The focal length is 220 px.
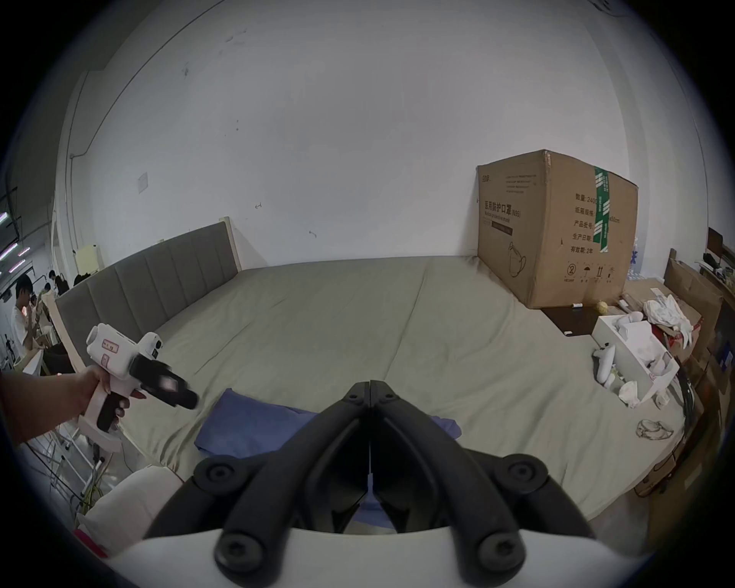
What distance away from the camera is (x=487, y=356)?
1.411 feet

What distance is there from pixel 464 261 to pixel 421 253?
0.806 ft

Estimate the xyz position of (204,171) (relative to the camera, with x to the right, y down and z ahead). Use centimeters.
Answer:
(-111.3, -83.9, 105.4)

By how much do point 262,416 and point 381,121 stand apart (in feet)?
4.127

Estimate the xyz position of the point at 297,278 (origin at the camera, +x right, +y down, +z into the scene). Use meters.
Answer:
(-0.335, -0.074, 1.006)

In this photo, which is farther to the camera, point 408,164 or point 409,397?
point 408,164

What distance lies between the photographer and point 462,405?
1.090ft

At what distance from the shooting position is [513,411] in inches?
11.56

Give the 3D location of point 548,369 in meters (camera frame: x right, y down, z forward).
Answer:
(0.402, 0.166, 0.353)

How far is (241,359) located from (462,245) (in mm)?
1142

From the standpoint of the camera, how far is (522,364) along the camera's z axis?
0.386 metres

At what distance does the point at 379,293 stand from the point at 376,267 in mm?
292

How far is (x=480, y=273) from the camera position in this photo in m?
0.875

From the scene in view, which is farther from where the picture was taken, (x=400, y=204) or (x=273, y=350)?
(x=400, y=204)

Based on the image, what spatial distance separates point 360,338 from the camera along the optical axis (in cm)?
54.4

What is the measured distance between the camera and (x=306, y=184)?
3.502 ft

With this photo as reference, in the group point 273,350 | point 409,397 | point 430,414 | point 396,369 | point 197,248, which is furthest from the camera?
point 197,248

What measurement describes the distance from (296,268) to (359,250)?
36.7 centimetres

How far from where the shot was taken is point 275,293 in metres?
0.874

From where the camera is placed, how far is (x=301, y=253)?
125.0 centimetres

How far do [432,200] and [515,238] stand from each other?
1.677 feet

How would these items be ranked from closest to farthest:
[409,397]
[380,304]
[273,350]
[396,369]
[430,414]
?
[430,414] < [409,397] < [396,369] < [273,350] < [380,304]

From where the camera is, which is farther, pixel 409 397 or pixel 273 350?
pixel 273 350
